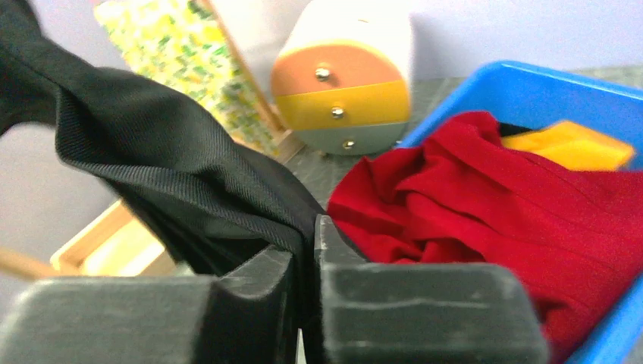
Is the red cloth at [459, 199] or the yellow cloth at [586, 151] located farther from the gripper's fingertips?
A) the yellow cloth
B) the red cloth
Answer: A) the yellow cloth
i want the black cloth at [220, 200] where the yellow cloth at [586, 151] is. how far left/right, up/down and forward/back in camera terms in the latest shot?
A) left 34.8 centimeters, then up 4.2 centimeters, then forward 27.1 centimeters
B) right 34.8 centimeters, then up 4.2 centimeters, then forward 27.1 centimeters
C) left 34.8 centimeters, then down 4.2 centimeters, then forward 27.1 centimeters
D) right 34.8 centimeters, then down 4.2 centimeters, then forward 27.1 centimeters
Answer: B) right 34.8 centimeters, then up 4.2 centimeters, then forward 27.1 centimeters
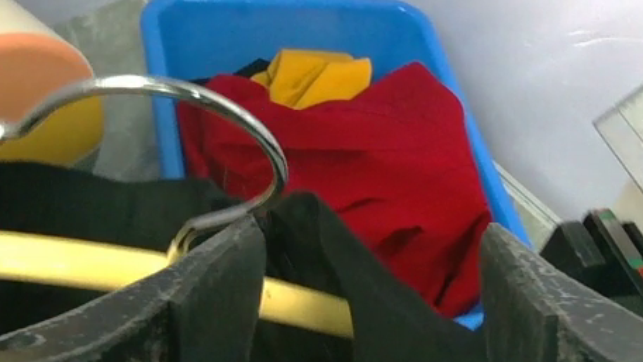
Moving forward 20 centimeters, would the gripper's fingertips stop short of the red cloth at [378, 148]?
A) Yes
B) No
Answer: A) Yes
